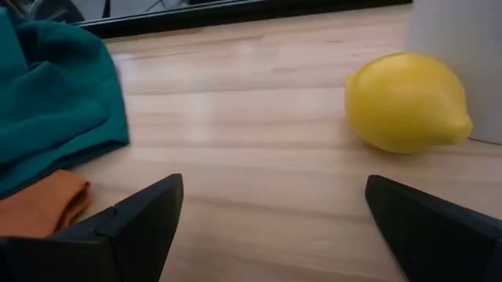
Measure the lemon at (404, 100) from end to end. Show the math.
Physical size ≈ 4.2 cm
Edges: (394, 54), (417, 153)
Apparent size = √((417 − 394)² + (153 − 54)²) = 102 px
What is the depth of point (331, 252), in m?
0.092
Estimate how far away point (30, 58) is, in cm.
23.5
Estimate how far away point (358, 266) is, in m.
0.088
